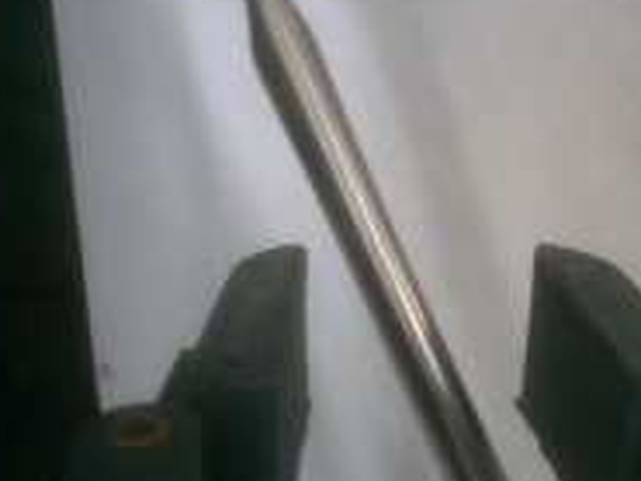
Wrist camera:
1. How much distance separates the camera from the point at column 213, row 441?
Roughly 0.072 m.
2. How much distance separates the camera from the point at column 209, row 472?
Roughly 0.072 m.
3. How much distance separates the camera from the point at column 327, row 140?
Roughly 0.101 m.
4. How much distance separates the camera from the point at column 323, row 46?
Roughly 0.166 m.
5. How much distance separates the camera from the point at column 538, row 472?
Roughly 0.143 m.
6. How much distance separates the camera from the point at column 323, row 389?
Roughly 0.147 m.
